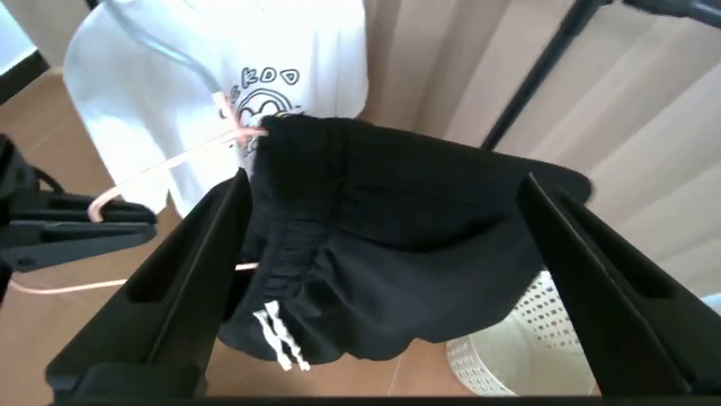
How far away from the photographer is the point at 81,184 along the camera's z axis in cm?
119.4

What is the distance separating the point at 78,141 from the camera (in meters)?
1.264

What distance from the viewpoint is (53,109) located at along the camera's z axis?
130.6cm

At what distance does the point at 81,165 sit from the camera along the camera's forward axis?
122.5cm

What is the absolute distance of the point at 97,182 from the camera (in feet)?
3.956

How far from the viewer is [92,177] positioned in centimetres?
121.1
